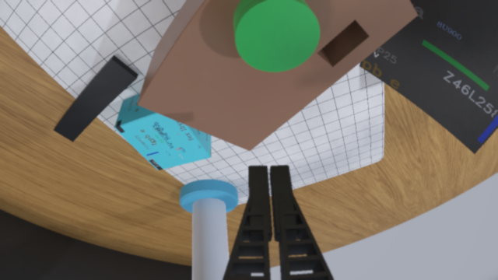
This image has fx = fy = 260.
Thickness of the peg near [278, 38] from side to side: 0.037 m
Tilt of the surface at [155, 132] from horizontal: 0°
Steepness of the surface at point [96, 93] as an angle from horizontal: 0°
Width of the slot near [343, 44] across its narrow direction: 0.015 m
